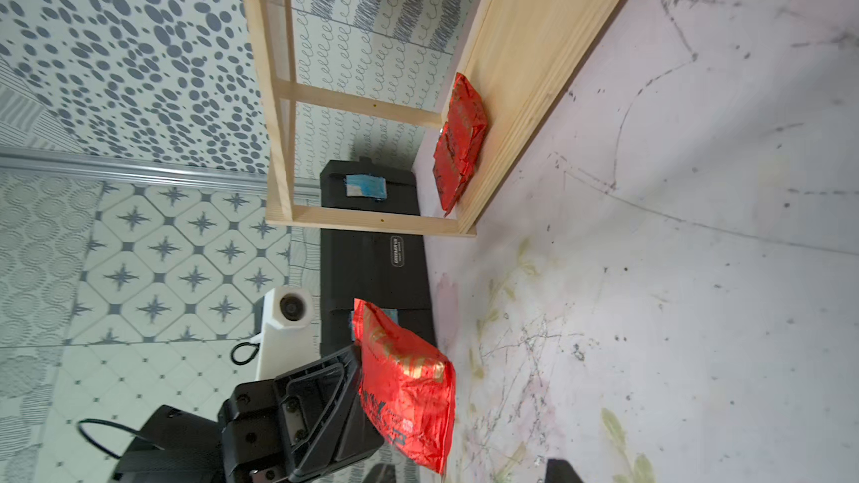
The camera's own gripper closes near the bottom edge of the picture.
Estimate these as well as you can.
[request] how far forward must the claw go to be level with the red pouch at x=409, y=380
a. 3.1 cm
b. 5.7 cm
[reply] b
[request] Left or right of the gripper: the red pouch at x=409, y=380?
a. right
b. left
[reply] b
